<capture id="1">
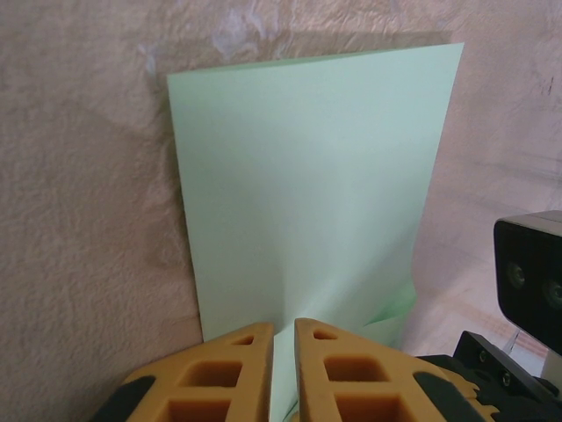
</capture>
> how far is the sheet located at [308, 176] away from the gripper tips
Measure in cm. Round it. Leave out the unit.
4
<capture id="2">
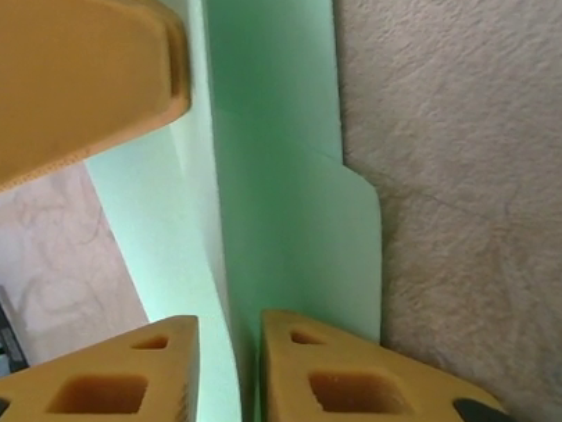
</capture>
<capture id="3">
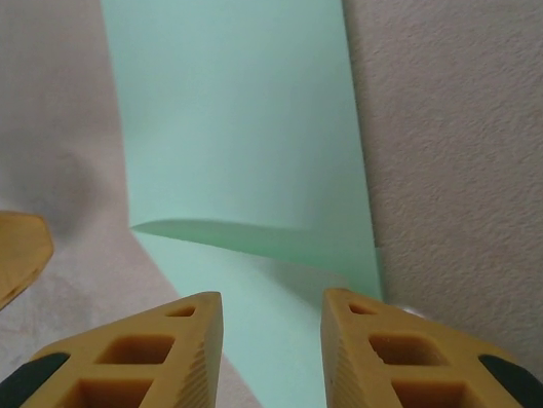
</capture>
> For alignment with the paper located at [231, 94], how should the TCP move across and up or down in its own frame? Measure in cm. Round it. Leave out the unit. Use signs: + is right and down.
(-1, -4)
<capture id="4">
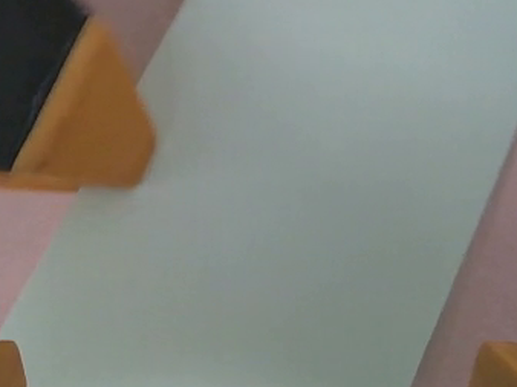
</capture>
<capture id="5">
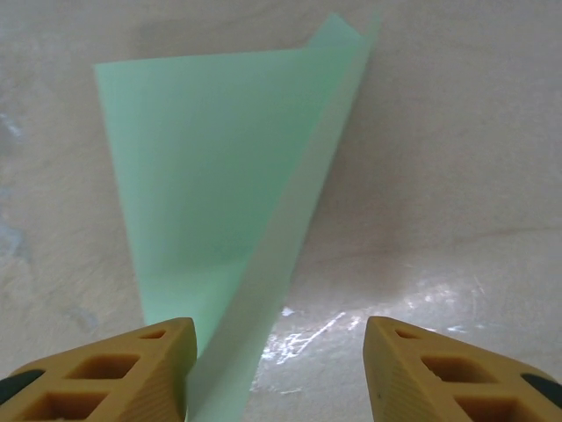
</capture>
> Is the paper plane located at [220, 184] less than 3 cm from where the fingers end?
No
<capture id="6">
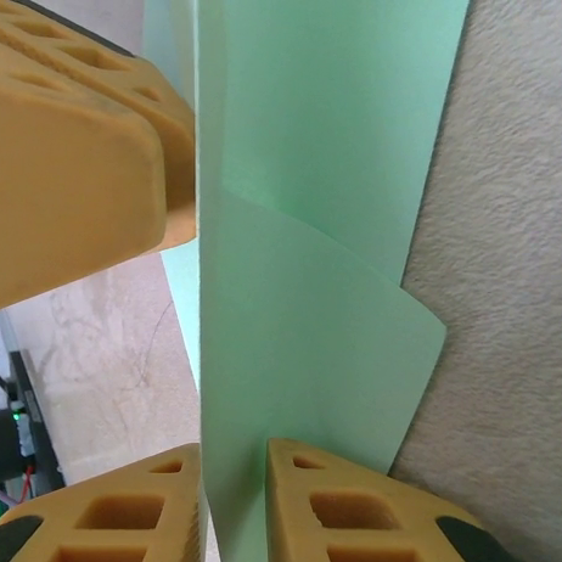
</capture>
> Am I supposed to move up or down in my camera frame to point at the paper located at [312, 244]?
up
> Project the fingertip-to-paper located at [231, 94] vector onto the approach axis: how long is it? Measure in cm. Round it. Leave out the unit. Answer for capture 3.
5
